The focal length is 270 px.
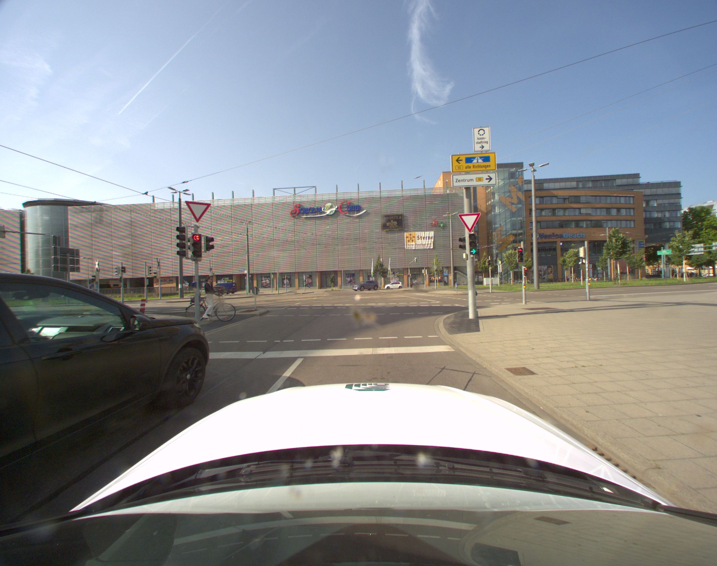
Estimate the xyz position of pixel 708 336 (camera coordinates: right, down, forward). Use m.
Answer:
(6.95, 1.10, 5.41)

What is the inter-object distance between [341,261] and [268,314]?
5340 cm

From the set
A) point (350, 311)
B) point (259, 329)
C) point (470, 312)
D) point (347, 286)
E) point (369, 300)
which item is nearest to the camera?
point (259, 329)

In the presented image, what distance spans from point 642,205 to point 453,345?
3933 inches

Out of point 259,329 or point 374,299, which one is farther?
point 374,299

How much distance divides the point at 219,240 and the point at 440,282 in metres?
55.5

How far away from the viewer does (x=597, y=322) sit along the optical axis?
768cm

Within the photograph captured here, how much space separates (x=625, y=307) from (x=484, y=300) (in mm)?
7661

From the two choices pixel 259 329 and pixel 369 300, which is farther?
pixel 369 300

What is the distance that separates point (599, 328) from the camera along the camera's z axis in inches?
268

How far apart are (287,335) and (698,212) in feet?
397

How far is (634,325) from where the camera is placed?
22.7ft

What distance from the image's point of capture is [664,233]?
74.2 m

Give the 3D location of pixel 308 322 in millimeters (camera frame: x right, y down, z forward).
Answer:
(-2096, 1520, 10174)

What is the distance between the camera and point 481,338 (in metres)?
6.70

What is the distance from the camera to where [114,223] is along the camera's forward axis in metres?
70.1

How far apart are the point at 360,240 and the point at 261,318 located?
5514cm

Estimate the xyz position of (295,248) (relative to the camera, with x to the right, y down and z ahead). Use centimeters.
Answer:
(-1686, -796, 6609)

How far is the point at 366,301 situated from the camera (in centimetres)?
1829

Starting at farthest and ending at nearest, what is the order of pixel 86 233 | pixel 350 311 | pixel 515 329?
1. pixel 86 233
2. pixel 350 311
3. pixel 515 329

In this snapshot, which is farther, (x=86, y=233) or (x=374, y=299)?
(x=86, y=233)

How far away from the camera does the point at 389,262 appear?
206 ft

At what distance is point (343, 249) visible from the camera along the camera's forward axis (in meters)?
65.4
